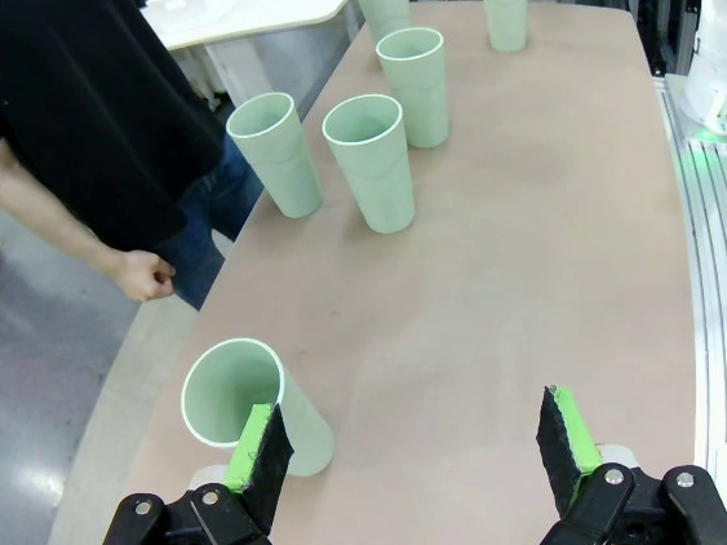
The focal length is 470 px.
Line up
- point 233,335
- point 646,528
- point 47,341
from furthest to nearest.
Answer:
point 47,341
point 233,335
point 646,528

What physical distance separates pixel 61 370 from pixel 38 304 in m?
0.573

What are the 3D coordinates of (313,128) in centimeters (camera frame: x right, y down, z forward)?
(-8.7, -24.6, 77.2)

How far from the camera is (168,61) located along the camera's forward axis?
0.683 m

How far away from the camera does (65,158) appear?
55.2 centimetres

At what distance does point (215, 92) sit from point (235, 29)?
1697mm

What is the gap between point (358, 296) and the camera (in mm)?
554

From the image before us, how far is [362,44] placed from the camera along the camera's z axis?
0.913 m

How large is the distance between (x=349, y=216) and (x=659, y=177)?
438 millimetres

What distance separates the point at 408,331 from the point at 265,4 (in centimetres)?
121.3

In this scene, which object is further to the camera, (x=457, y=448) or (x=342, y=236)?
(x=342, y=236)

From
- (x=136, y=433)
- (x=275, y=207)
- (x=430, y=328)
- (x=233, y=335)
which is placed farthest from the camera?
(x=136, y=433)

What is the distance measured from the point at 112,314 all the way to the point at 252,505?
7.169ft

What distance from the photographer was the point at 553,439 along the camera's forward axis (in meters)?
0.115

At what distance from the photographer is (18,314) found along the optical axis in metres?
2.170

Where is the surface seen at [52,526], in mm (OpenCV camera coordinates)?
(-1272, 1025, 1396)

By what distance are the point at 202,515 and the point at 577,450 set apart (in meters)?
0.088

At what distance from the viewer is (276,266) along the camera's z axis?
611 millimetres

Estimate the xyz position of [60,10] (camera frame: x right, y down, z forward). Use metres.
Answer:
(-0.408, -0.345, 0.458)

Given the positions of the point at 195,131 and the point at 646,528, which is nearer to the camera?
the point at 646,528

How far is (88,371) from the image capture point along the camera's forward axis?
5.919 ft

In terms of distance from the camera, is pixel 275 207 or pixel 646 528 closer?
pixel 646 528

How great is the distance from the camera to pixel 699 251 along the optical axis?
0.616m
